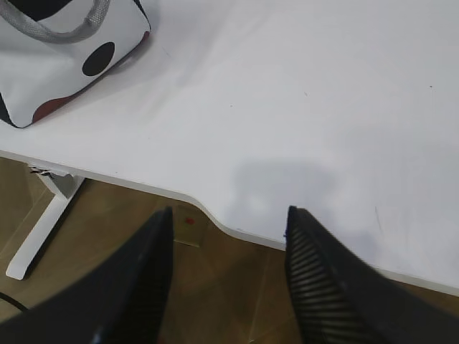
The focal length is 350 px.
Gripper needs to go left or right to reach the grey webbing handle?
Left.
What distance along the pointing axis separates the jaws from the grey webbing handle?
9.5 in.
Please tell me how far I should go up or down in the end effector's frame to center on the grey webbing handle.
2.4 in up.
